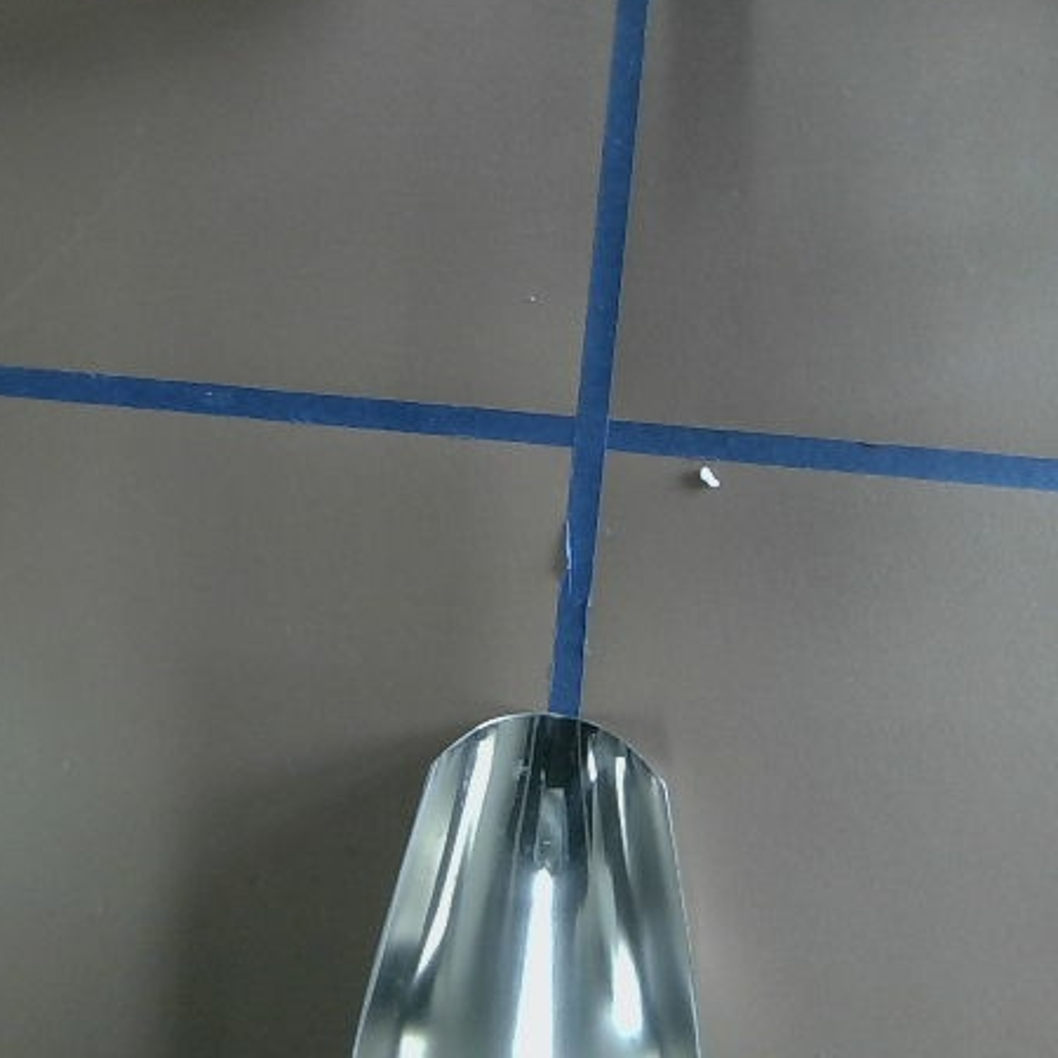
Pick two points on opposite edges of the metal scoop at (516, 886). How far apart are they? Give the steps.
Physical size ≈ 8.4 cm
Endpoints: (398, 886), (678, 886)
Size in pixels = 678 − 398 = 280 px
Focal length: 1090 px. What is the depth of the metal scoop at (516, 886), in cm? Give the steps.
Depth = focal length × physical size ÷ size in pixels = 1090 × 8.4 ÷ 280 = 32.7 cm
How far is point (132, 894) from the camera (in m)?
0.344
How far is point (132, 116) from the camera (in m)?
0.358
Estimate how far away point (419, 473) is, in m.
0.349
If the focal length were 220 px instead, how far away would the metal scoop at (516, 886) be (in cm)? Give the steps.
Depth = focal length × physical size ÷ size in pixels = 220 × 8.4 ÷ 280 = 6.6 cm
